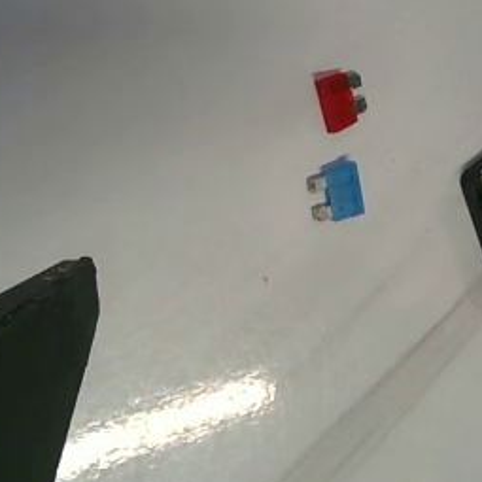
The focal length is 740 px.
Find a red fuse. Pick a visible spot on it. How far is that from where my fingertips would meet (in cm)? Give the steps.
Where the fingertips would meet: at (273, 268), depth ≈ 15.0 cm
Red fuse: at (335, 86), depth ≈ 24.9 cm
Ahead = object depth - fingertip depth = 24.9 - 15.0 = 9.9 cm
Right of the fingertips ≈ 1.7 cm
Down from the fingertips ≈ -4.9 cm
Total distance = √(ahead² + right² + down²) = √(9.9² + 1.7² + (-4.9)²) = 11.2 cm
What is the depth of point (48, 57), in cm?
19.5
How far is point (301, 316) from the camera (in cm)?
25.0
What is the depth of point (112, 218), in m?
0.208
